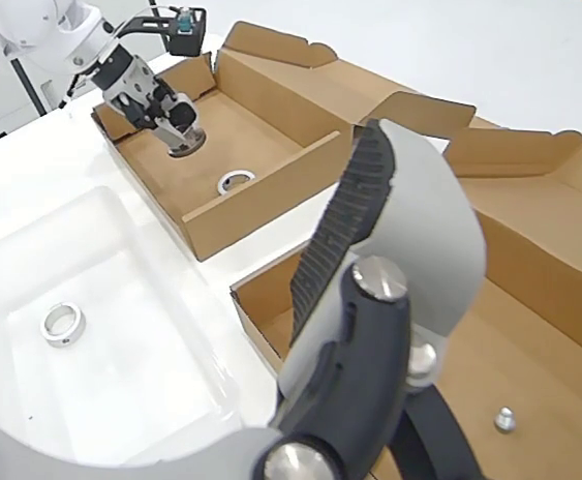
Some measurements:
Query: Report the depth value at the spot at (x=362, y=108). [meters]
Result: Roughly 0.689 m
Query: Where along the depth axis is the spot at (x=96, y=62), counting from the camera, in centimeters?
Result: Roughly 51.0 cm
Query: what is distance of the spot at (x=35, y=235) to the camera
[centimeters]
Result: Roughly 63.8 cm
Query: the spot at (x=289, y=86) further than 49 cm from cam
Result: Yes
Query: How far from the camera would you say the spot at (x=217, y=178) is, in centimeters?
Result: Roughly 66.5 cm
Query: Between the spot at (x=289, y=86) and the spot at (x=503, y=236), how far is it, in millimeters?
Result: Roughly 333 mm
